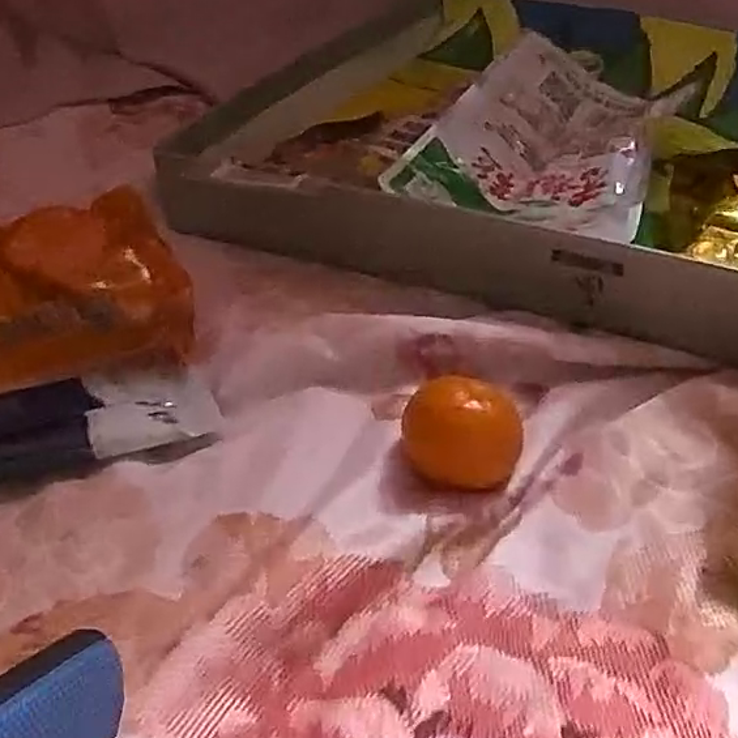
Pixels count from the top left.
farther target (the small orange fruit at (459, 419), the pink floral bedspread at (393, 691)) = The small orange fruit
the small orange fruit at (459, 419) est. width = 3 cm
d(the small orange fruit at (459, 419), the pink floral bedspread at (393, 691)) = 8 cm
